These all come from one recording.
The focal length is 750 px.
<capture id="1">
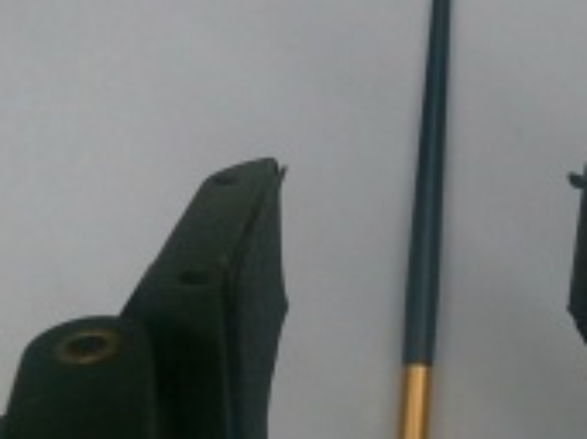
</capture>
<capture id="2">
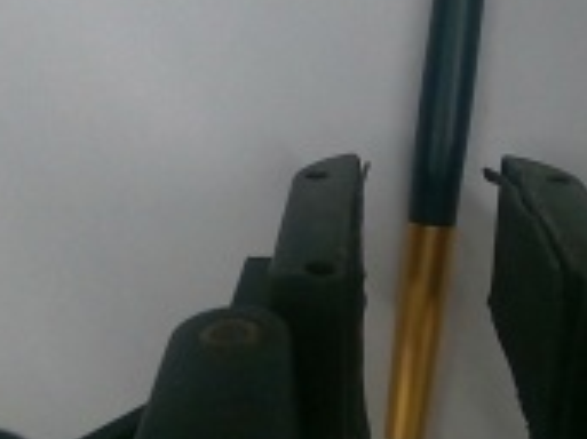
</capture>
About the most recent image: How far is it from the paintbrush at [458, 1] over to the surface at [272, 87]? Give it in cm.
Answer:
3.2
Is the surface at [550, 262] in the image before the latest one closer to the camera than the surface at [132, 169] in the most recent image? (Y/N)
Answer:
N
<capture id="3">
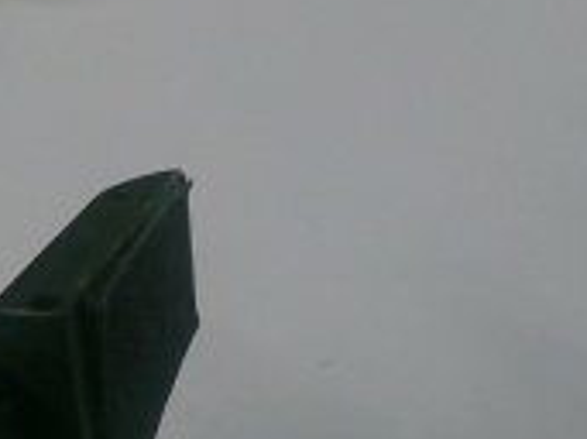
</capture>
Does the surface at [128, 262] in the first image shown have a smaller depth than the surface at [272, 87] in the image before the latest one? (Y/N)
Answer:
N
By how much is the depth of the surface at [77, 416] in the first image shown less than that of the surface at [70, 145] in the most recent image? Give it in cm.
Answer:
19.9
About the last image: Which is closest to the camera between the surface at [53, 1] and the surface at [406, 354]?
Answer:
surface at [406, 354]
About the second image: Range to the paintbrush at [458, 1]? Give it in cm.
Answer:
10.9
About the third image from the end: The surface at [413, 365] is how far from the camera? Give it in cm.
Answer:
17.5
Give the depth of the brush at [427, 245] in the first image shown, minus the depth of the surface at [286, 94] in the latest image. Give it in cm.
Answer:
-8.7
